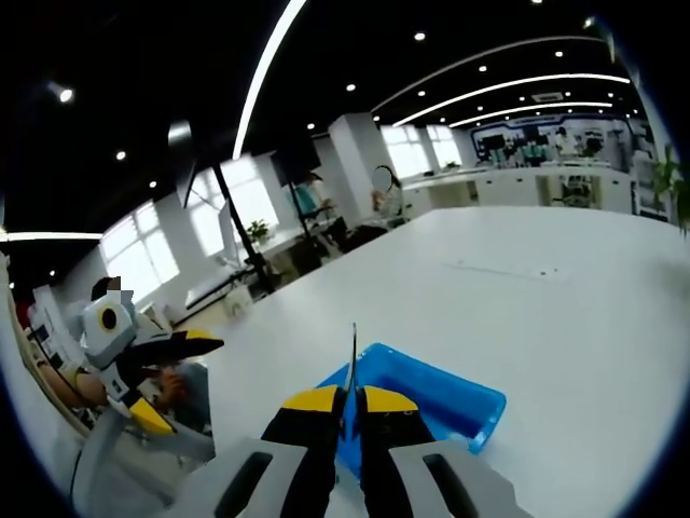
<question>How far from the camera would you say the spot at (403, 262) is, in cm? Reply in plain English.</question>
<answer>Relative to the camera, the spot at (403, 262) sits at a depth of 61 cm.</answer>
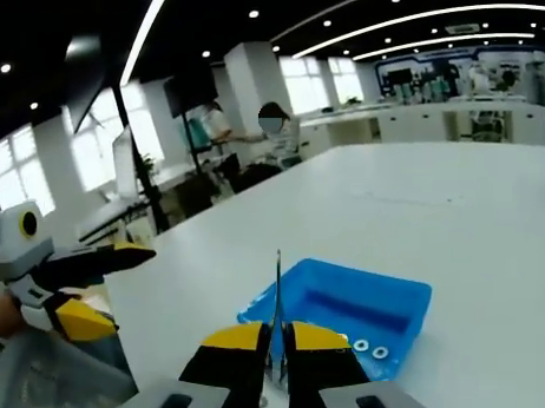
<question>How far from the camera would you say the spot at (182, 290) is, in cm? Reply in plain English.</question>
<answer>Relative to the camera, the spot at (182, 290) sits at a depth of 41 cm.</answer>
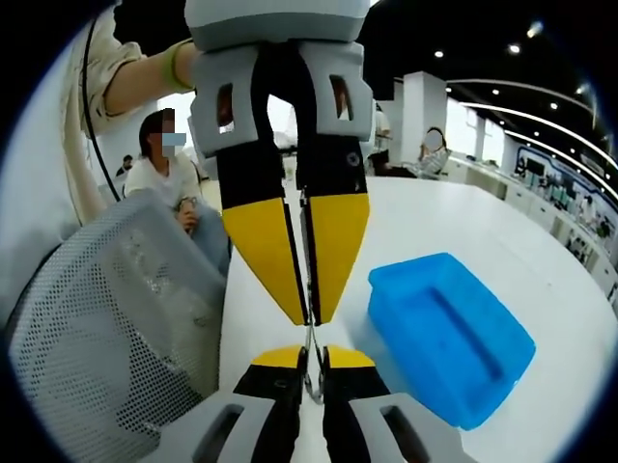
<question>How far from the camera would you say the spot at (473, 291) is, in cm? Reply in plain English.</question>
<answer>Relative to the camera, the spot at (473, 291) sits at a depth of 17 cm.</answer>
